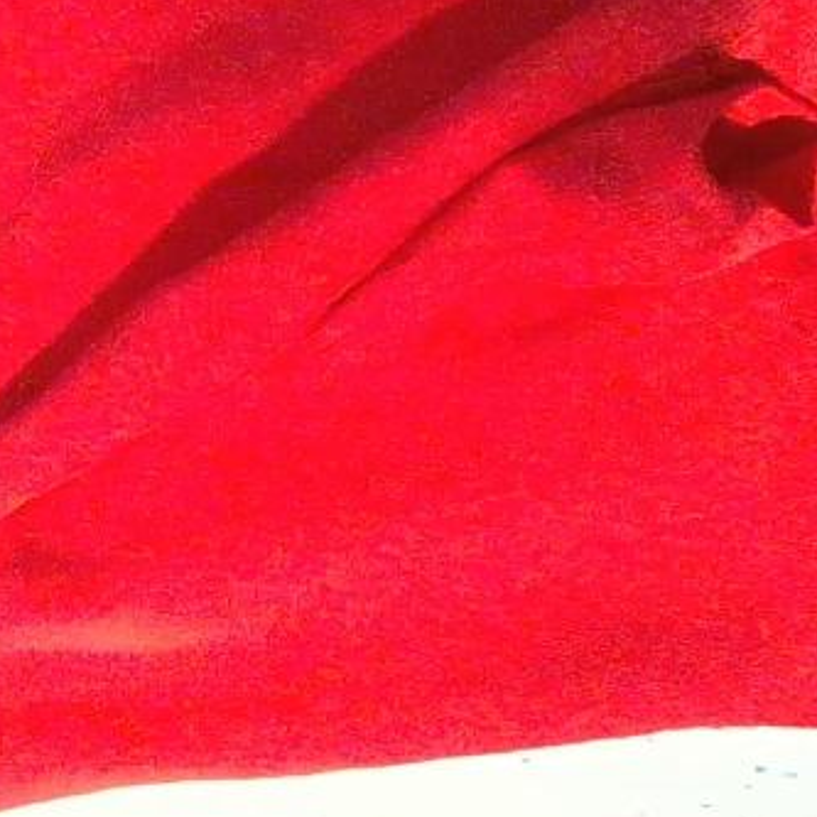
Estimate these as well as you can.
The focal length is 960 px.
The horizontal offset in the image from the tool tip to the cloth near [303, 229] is 0.02 m left.
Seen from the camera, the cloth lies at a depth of 0.14 m.
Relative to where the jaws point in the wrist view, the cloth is 0.02 m up.
